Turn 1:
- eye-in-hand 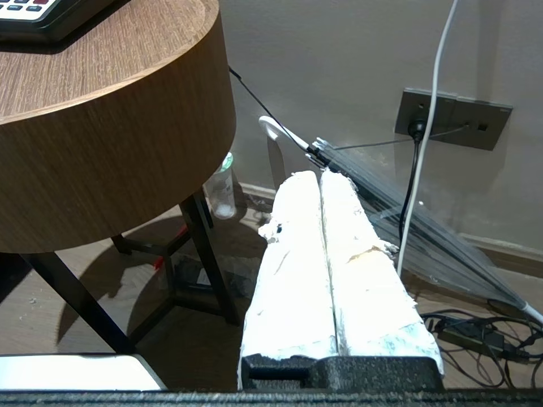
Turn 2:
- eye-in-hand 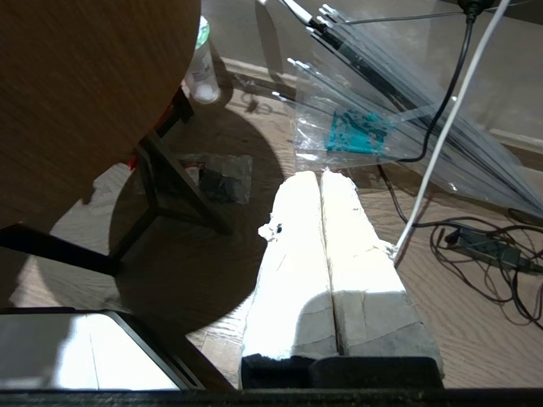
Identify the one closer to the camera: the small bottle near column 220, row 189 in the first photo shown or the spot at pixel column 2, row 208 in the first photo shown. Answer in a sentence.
The spot at pixel column 2, row 208 in the first photo shown is nearer.
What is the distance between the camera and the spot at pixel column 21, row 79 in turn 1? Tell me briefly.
Depth: 33.4 cm.
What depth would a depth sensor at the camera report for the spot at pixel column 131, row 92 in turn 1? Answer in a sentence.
That's 30.9 cm.
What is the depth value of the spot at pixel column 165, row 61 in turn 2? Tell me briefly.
Approximately 26.2 cm.
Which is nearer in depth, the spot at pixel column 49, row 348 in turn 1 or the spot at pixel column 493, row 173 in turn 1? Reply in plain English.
The spot at pixel column 493, row 173 in turn 1, I think.
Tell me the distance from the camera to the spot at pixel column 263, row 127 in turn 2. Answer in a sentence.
The camera is 77.4 cm from the spot at pixel column 263, row 127 in turn 2.
